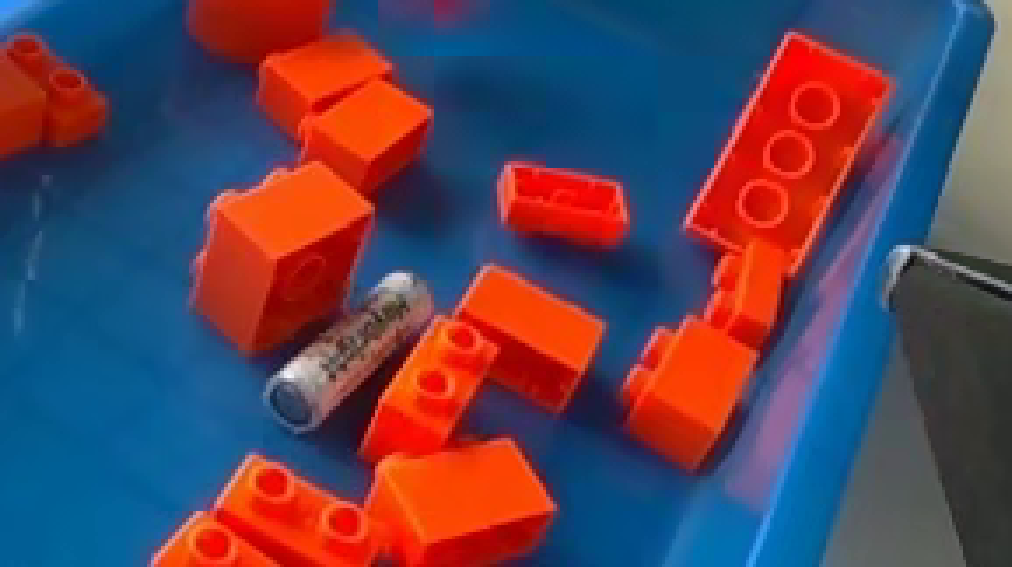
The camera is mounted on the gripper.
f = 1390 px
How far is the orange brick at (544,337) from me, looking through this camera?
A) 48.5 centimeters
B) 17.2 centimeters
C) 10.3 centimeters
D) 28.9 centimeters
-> D
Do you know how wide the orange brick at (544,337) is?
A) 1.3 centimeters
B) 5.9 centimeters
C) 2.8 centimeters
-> C
